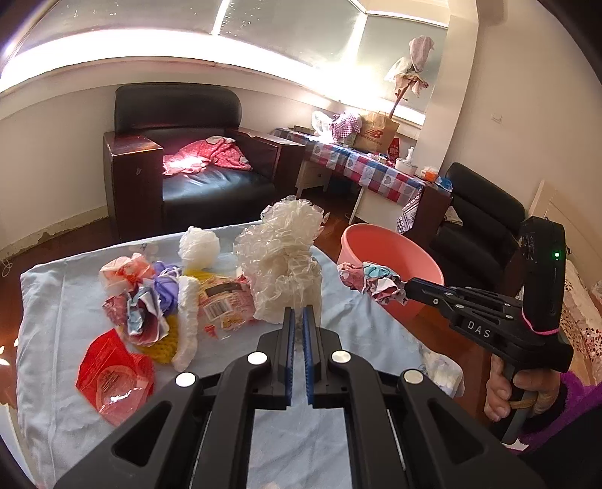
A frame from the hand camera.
Does pixel (457, 242) or pixel (341, 300) sit farther from the camera? Format: JSON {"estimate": "pixel (457, 242)"}
Which sits in front relative to the camera, pixel (163, 213) or the white plastic ball at (199, 243)? Format: JSON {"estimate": "white plastic ball at (199, 243)"}
Checking: how far is pixel (210, 140) from my camera right now? I need it in centimeters. Format: JSON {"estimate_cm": 110.3}
Is pixel (117, 186) in excess of 30 centimetres from the lens? Format: JSON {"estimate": true}
which is deeper pixel (353, 106) or pixel (308, 211)
Format: JSON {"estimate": "pixel (353, 106)"}
Measure the straight-line distance from pixel (210, 140) to the white plastic ball at (199, 243). I need it in centimeters. Format: JSON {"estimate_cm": 107.6}
